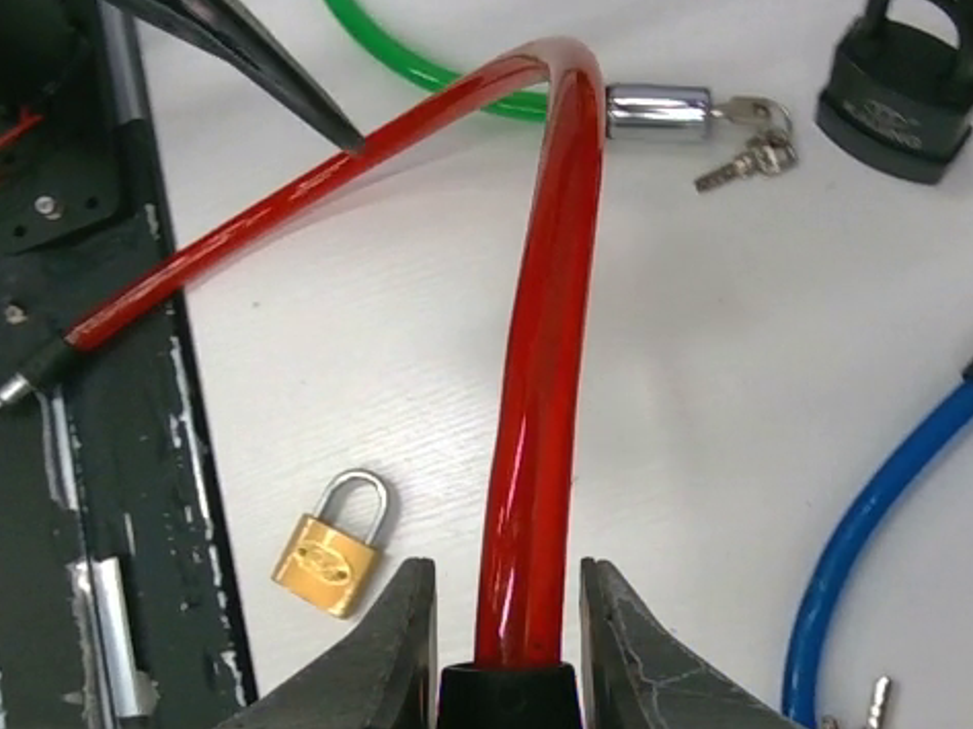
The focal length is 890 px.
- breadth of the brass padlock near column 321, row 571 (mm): 35
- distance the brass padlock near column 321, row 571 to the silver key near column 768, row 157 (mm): 246
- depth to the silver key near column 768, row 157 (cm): 35.5
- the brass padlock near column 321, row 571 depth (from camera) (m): 0.359
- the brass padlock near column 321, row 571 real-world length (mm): 58
